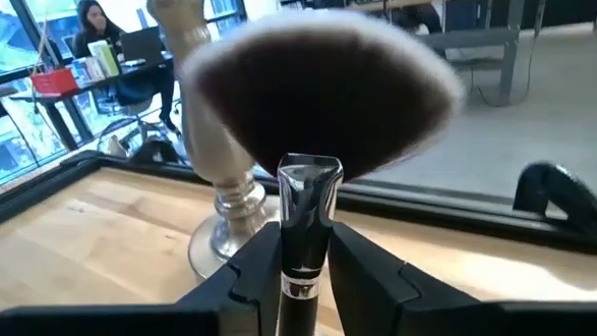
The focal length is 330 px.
- What three-part shift, in the hand's frame, reaches the small slim brush @ (x=319, y=84)? Roughly is fine. Write numbers in words.
- zero centimetres right, five centimetres up, one centimetre forward
- How far off is the silver ferrule @ (x=310, y=173) from whoever took this picture? Roughly is fine. Write numbers in words.
- nine centimetres
- Given the wrist camera frame, should the end effector be moved up or down to point directly at the silver ferrule @ (x=310, y=173)?
- up
